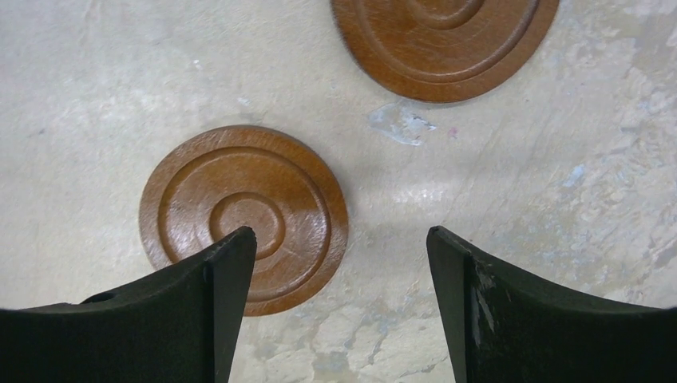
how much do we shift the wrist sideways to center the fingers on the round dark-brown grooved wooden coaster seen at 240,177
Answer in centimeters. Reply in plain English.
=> Relative to the jaws, the side-to-side position of the round dark-brown grooved wooden coaster seen at 240,177 is 5.2 centimeters to the left.
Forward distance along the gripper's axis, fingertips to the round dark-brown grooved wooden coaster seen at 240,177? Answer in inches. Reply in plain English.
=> The gripper's remaining advance to be level with the round dark-brown grooved wooden coaster seen at 240,177 is 1.5 inches.
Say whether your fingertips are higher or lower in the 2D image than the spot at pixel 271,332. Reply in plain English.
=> In the 2D image, the fingertips appear higher than the spot at pixel 271,332.
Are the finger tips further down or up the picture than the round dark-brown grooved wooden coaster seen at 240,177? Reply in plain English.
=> In the picture, the finger tips appear further down.
